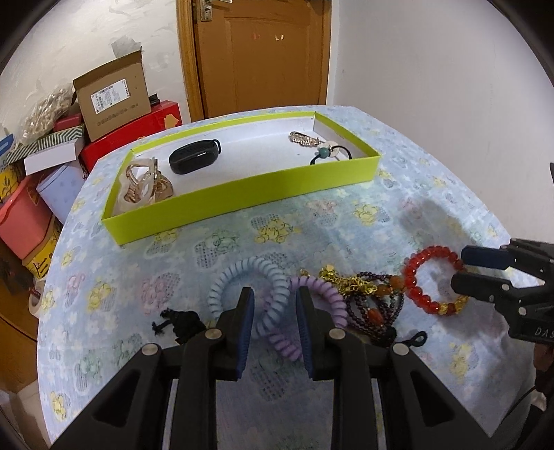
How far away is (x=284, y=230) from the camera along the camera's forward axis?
17.0 centimetres

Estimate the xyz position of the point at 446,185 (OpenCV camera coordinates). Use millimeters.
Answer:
(247, -75, 225)

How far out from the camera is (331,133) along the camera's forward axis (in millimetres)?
264

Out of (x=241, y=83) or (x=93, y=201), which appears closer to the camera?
(x=93, y=201)

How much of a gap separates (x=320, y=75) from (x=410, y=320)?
143.3cm

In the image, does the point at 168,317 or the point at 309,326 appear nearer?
the point at 309,326

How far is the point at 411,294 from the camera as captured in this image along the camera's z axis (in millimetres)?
127

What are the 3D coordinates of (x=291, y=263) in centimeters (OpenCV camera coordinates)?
(1.2, 1.8, 15.0)

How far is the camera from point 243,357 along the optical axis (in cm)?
7.4

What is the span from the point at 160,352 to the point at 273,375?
6.7 cm

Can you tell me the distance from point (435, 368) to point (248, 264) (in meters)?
0.152

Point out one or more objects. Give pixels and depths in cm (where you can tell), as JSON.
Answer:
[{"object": "black hair tie", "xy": [180, 322]}, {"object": "black band", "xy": [194, 156]}, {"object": "blue coil hair tie", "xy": [242, 277]}, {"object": "wooden door", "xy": [263, 52]}, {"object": "red bracelet", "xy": [426, 256]}, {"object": "yellow-green tray", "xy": [242, 194], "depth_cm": 17.3}]

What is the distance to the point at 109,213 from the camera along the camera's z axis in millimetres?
152

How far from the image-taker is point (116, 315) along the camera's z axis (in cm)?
11.9

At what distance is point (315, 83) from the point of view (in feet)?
3.476

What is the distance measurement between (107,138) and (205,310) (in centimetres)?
72.9

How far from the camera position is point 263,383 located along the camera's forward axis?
3.88 inches

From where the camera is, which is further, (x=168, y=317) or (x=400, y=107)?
(x=400, y=107)
